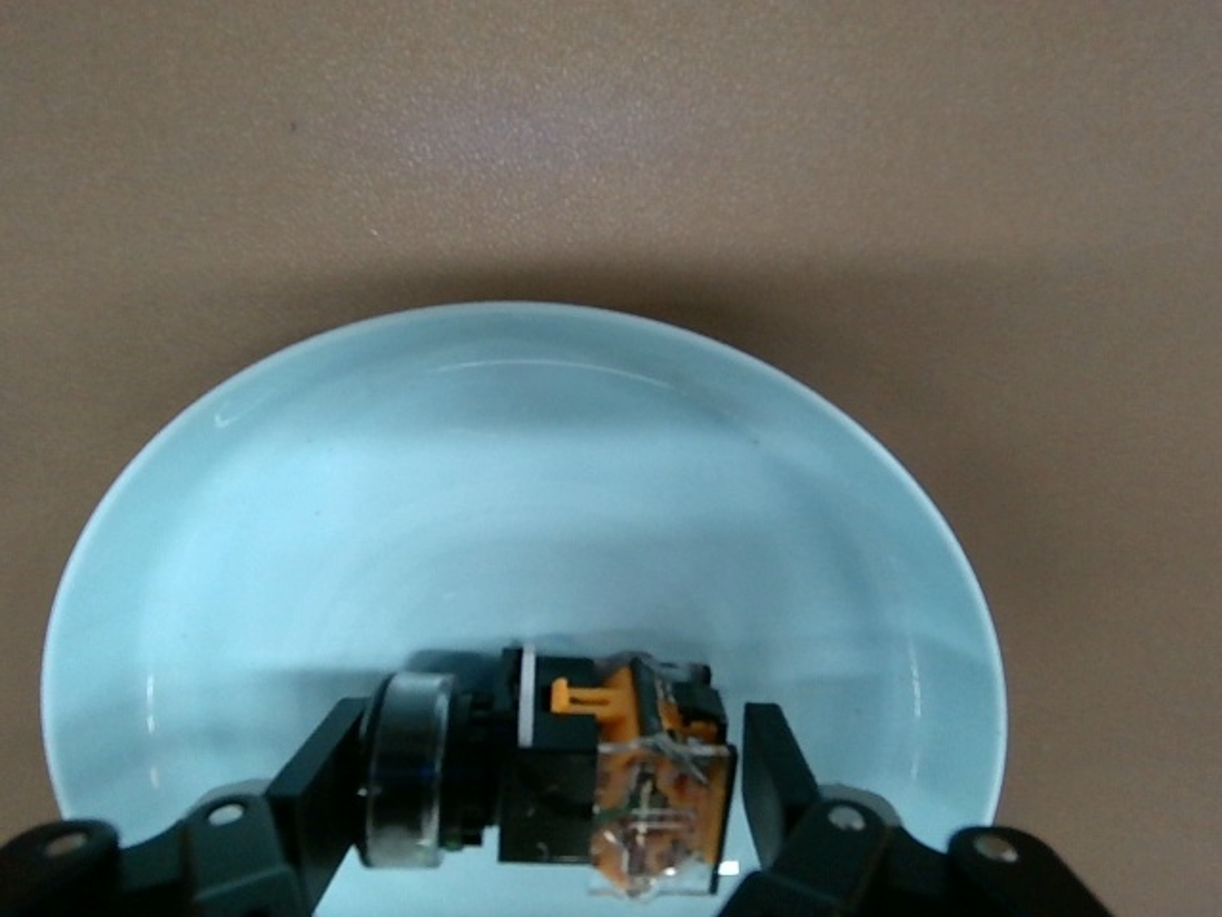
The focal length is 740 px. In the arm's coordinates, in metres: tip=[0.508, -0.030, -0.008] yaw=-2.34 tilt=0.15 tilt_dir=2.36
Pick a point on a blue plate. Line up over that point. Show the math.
Blue plate: at (516, 478)
Where the gripper would land: (566, 730)
Gap right in the image ≈ -0.008 m
Gap up in the image ≈ 0.060 m
Image right, in the arm's axes = (cos(yaw), sin(yaw)) = (cos(-2.34), sin(-2.34)) = (-0.696, -0.718)
Image up, in the arm's axes = (-sin(yaw), cos(yaw)) = (0.718, -0.696)
Move = gap right * image right + gap up * image up = -0.008 * (-0.696, -0.718) + 0.060 * (0.718, -0.696) = (0.049, -0.036) m
Goal = tip + move = (0.508, -0.030) + (0.049, -0.036) = (0.557, -0.066) m
Distance to move = sqrt(0.049^2 + (-0.036)^2) = 0.061 m
Lined up to begin with (within 0.02 m)? 0.061 >= 0.02, so no
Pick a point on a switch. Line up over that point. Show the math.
Switch: at (613, 765)
Where the gripper would land: (566, 730)
Gap right in the image ≈ 0.010 m
Gap up in the image ≈ 0.014 m, after correcting for the viewing angle (in raw pixels, the point is below the landing spot)
Image right, in the arm's axes = (cos(yaw), sin(yaw)) = (cos(-2.34), sin(-2.34)) = (-0.696, -0.718)
Image up, in the arm's axes = (-sin(yaw), cos(yaw)) = (0.718, -0.696)
Move = gap right * image right + gap up * image up = 0.010 * (-0.696, -0.718) + 0.014 * (0.718, -0.696) = (0.003, -0.017) m
Goal = tip + move = (0.508, -0.030) + (0.003, -0.017) = (0.511, -0.047) m
Distance to move = sqrt(0.003^2 + (-0.017)^2) = 0.017 m
Lined up to begin with (within 0.02 m)? 0.017 < 0.02, so yes
